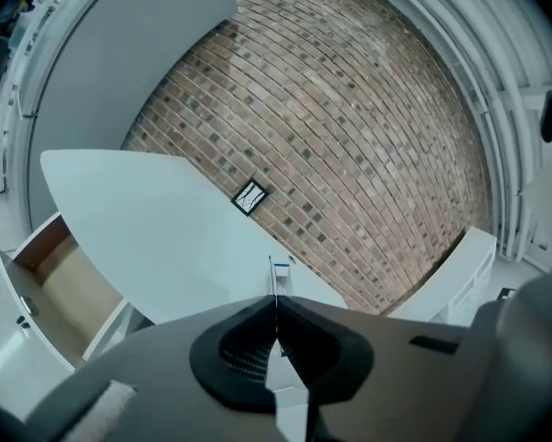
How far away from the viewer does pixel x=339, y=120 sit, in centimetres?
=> Around 60.5 cm.
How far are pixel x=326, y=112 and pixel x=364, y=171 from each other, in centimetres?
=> Around 34.0 cm.
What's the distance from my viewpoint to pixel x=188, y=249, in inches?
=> Around 12.2 in.
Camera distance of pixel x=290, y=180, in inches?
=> Around 27.4 in.
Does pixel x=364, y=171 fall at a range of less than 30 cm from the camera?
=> Nope.
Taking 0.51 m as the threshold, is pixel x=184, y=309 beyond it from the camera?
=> Nope.
